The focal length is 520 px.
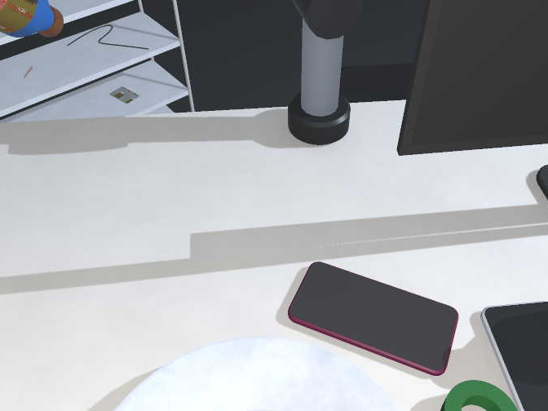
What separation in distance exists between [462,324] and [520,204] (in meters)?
0.18

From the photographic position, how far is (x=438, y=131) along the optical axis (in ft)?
1.42

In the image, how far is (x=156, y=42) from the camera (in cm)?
156.4

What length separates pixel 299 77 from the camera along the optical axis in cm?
238.2

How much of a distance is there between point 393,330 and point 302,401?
0.341ft

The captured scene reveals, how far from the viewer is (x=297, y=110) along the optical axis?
25.20 inches

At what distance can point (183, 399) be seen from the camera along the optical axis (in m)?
0.42

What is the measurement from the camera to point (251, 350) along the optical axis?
1.446ft

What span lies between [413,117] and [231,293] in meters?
0.23

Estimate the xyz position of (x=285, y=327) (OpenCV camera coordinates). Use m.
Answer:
(0.011, 0.111, 0.478)

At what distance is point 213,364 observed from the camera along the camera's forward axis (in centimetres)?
43.6

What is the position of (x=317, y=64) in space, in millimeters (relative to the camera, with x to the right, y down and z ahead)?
(48, -157, 579)

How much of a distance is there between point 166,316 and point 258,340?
99mm

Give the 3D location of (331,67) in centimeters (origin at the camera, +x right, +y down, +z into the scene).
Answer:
(6.4, -15.5, 58.4)

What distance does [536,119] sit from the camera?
17.02 inches

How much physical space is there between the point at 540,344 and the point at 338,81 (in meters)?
0.35

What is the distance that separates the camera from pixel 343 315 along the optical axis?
0.47 meters
